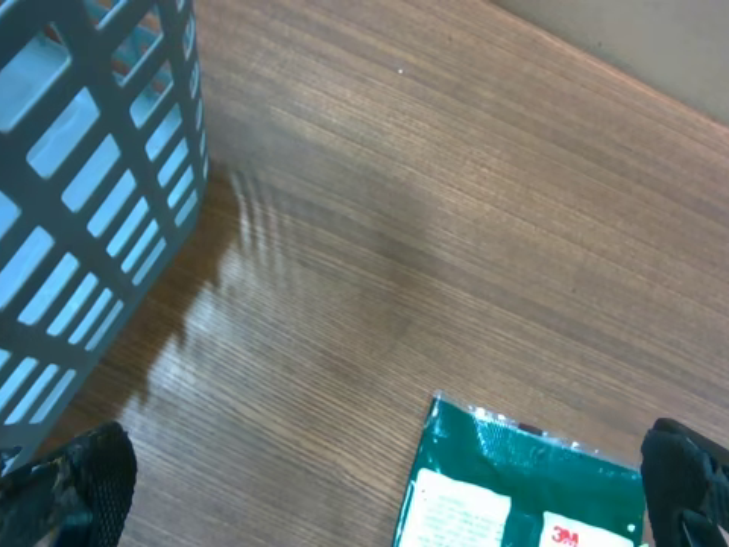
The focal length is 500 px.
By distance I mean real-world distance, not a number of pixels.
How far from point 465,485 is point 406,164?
21.2 centimetres

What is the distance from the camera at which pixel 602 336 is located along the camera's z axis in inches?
12.53

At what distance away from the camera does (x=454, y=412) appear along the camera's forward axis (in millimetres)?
290

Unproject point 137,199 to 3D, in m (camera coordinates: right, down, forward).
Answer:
(-0.093, -0.030, 0.209)

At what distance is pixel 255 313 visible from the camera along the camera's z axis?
0.302 meters

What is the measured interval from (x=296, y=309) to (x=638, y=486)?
0.232 m

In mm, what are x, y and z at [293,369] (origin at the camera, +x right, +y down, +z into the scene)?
(-41, 57, 292)

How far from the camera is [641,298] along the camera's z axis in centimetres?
33.1

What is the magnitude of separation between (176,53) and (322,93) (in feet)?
0.626

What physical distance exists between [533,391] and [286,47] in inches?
11.91

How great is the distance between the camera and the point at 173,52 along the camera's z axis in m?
0.181

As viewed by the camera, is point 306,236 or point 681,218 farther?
point 681,218

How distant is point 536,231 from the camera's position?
0.341 meters

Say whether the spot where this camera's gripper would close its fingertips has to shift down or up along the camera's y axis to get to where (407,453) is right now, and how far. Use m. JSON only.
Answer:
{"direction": "down", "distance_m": 0.069}

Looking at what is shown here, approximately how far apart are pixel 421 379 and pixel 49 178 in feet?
0.709

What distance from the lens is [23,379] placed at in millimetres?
188

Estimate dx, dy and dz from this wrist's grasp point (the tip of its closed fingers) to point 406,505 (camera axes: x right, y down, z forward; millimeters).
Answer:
(18, 91, 169)

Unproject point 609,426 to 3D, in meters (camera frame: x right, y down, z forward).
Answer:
(0.154, 0.096, 0.298)

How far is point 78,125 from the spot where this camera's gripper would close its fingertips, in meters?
0.134

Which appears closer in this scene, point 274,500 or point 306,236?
point 274,500

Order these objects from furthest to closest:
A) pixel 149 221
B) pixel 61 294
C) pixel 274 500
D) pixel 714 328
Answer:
pixel 714 328, pixel 274 500, pixel 149 221, pixel 61 294

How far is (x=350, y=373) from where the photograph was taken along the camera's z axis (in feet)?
0.967

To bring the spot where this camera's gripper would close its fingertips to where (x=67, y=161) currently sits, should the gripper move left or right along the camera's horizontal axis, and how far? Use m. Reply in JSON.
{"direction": "left", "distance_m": 0.094}

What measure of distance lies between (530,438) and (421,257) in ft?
0.428

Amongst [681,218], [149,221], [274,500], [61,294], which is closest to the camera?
[61,294]

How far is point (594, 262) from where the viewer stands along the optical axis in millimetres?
337

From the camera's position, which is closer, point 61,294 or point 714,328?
point 61,294
